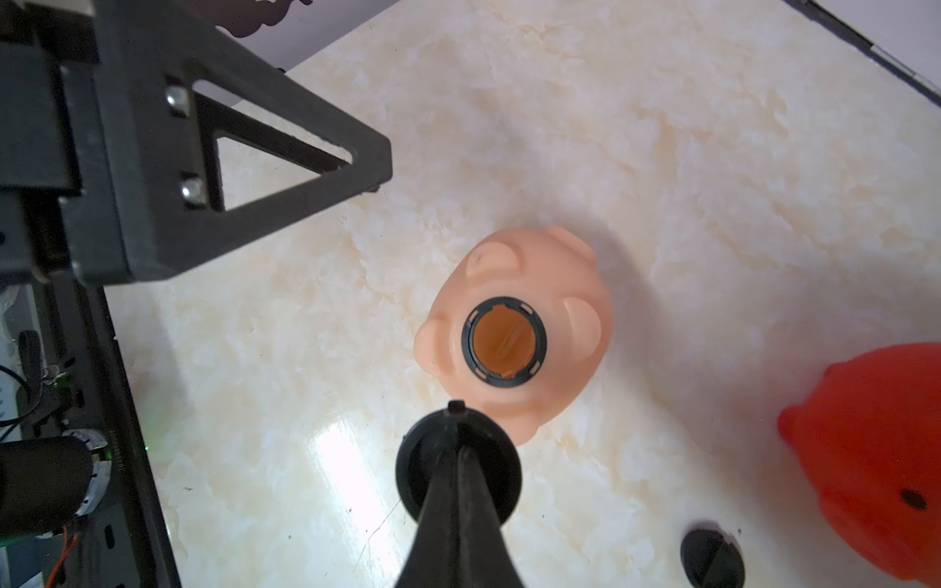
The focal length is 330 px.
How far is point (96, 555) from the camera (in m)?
0.244
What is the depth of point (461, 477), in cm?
8.4
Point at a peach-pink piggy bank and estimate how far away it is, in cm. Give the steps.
Location: (514, 333)
Opposite edges: (453, 271), (592, 374)
Span in the image = sqrt((592 - 453)^2 + (374 - 271)^2) = 173 px
Actual span: about 8.8 cm
Depth = focal length * actual span / span in the image = 330 * 8.8 / 173 = 16.8 cm
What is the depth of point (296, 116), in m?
0.102
